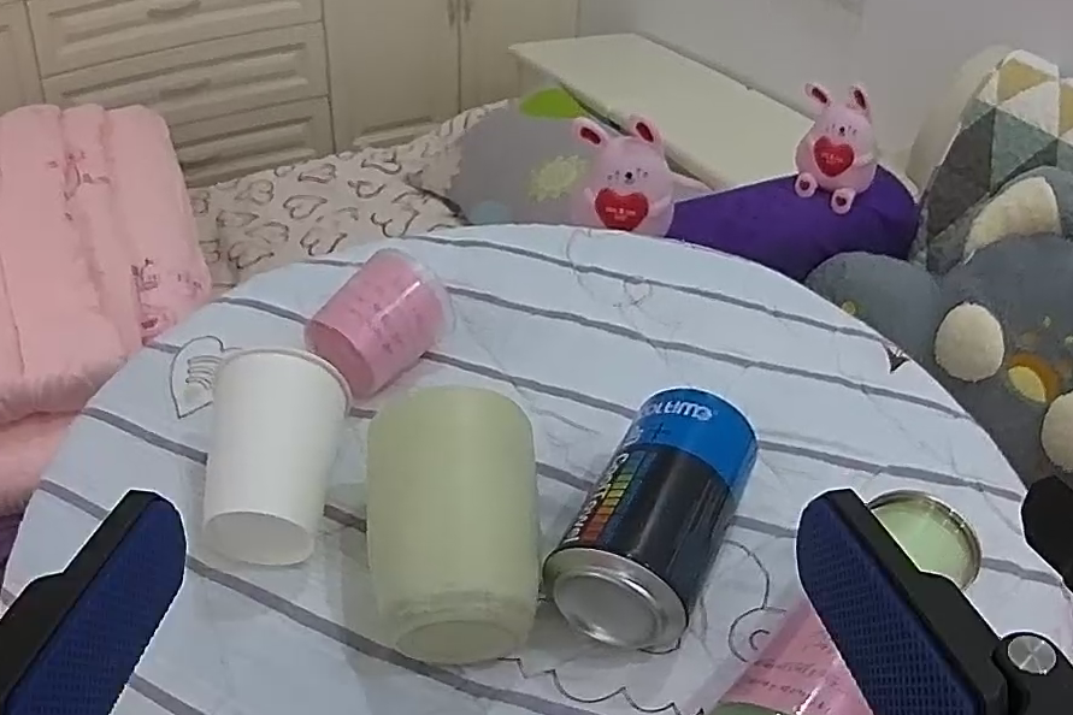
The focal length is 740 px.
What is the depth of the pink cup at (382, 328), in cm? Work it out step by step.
Actual size ≈ 6.0 cm
Edge pixels: (342, 286), (415, 364)
Apparent size = √((415 − 342)² + (364 − 286)²) = 107 px
Distance = focal length × actual size ÷ apparent size = 740 × 6.0 ÷ 107 = 41.5 cm
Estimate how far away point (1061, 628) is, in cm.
25.9
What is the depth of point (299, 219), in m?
1.44
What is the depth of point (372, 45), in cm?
199.1
